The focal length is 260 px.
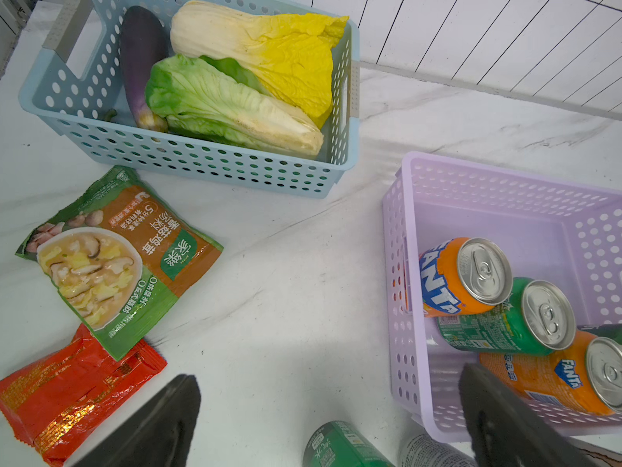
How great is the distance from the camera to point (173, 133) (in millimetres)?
285

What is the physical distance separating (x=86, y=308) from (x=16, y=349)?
6.5 cm

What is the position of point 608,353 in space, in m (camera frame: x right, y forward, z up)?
(0.252, 0.217, -0.095)

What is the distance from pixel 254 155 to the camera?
0.246 m

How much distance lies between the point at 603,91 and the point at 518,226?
37.2cm

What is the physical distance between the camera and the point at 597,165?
467 mm

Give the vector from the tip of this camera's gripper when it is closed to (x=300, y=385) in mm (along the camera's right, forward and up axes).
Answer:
(-12, 172, -94)

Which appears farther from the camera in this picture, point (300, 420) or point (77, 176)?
point (77, 176)

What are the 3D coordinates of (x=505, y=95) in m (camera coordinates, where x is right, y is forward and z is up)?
(0.349, 0.467, 0.231)

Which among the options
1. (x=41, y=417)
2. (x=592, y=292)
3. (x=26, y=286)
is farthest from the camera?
(x=592, y=292)

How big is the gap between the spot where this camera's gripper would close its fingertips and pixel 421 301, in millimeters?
169

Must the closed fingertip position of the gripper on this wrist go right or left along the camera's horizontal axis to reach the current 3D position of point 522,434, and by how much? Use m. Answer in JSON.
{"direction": "right", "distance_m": 0.050}

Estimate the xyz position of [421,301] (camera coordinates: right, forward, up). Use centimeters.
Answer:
(9.9, 23.3, -5.7)

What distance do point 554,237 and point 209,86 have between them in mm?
502

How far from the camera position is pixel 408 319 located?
0.258 metres

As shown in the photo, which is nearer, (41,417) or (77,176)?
(41,417)

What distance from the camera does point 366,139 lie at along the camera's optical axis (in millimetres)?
376

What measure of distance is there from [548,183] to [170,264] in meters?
0.439

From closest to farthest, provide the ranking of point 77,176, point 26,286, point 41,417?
point 41,417
point 26,286
point 77,176

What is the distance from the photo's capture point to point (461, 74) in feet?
1.499

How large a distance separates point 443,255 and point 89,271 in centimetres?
32.1

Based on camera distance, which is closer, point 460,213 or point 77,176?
point 77,176

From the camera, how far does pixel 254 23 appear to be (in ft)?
0.945

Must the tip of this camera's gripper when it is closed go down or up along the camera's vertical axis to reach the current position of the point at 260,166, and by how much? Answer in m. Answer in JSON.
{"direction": "up", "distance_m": 0.114}

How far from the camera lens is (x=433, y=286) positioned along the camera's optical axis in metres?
0.234

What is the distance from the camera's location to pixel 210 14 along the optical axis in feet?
0.937

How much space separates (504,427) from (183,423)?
0.316 feet
